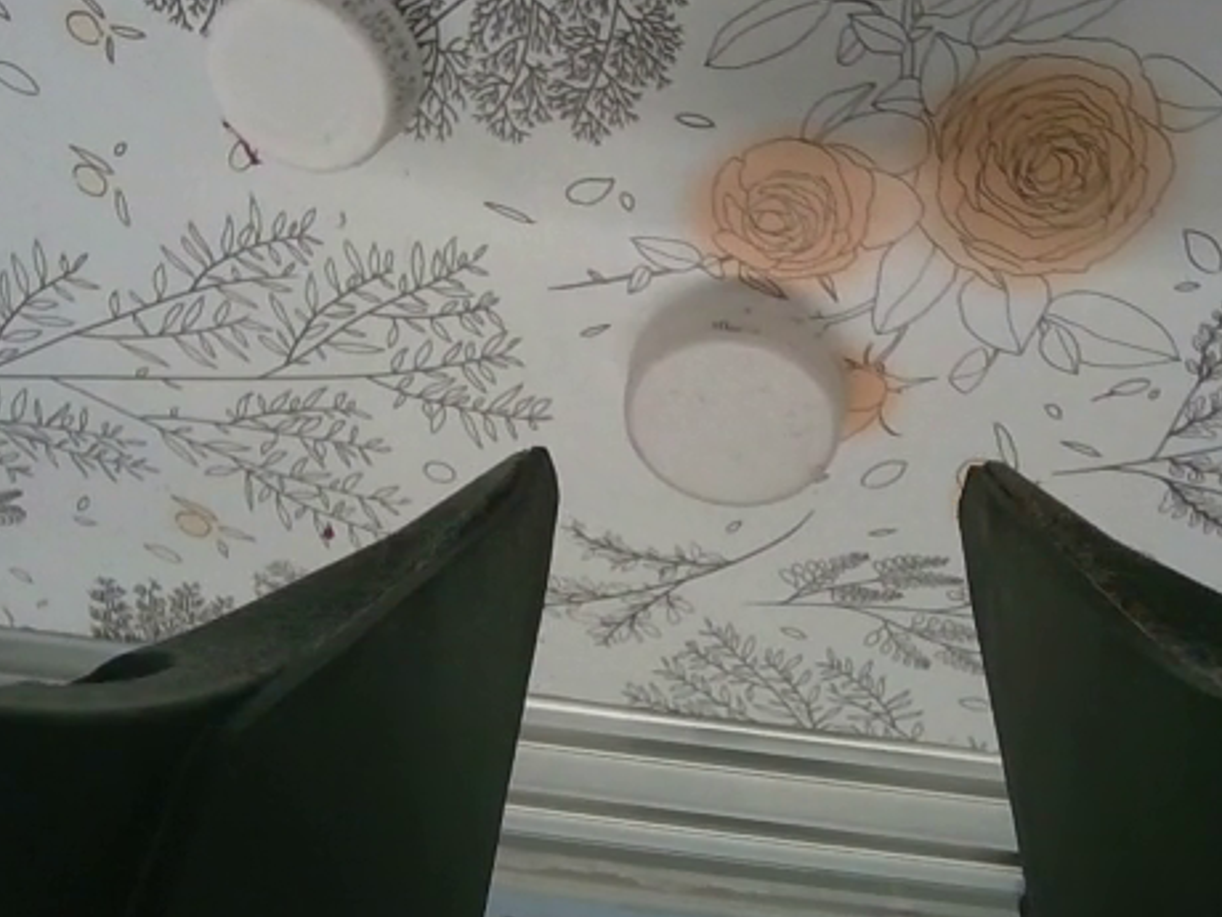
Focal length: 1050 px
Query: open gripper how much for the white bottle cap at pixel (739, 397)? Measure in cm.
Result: I'd estimate 3.7 centimetres.
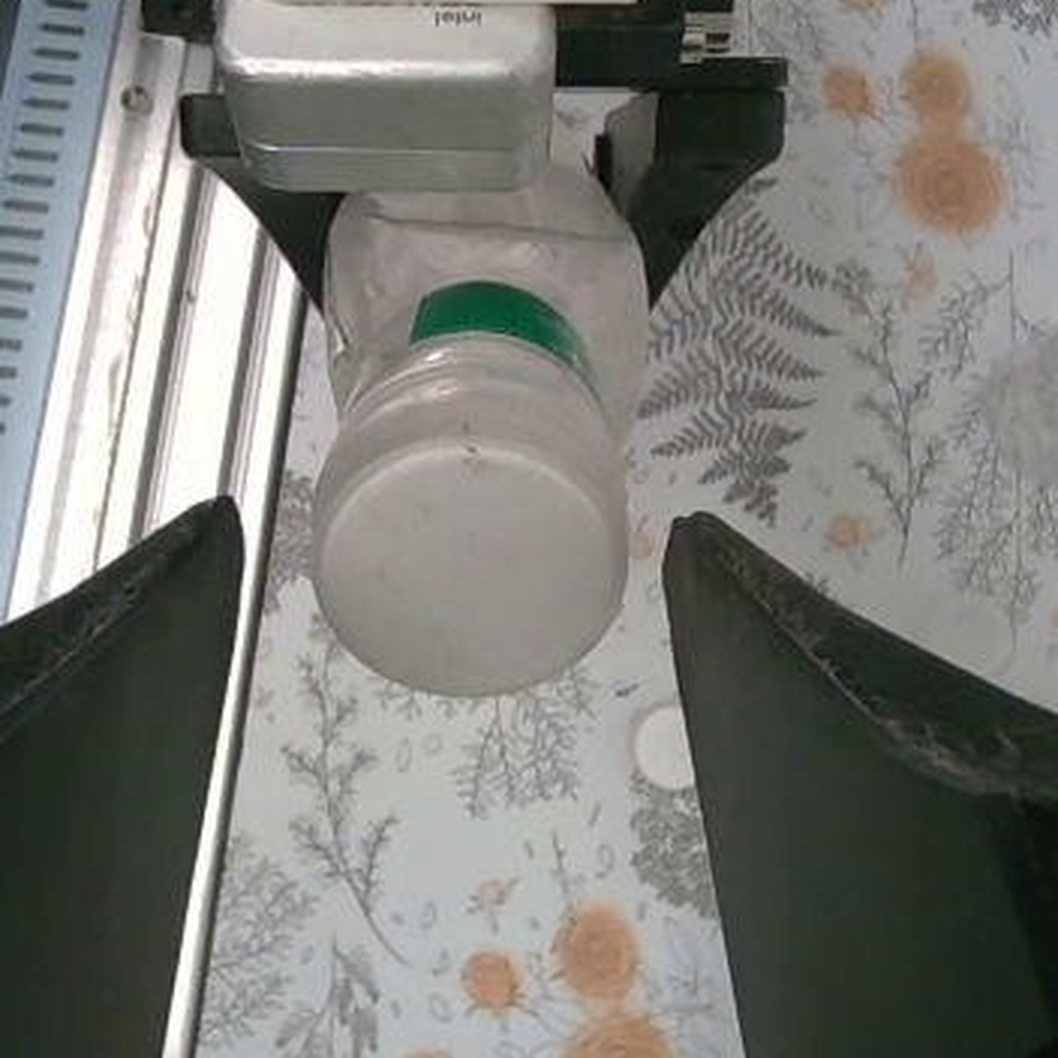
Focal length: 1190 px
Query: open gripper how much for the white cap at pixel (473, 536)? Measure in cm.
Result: I'd estimate 4.1 centimetres.
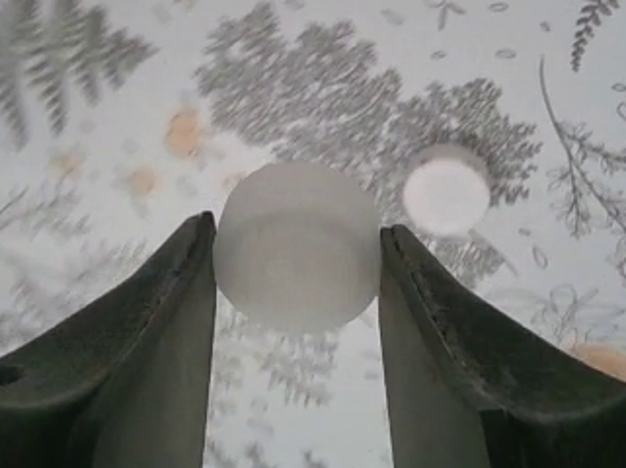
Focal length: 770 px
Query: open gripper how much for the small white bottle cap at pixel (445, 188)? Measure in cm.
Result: I'd estimate 2.8 centimetres.
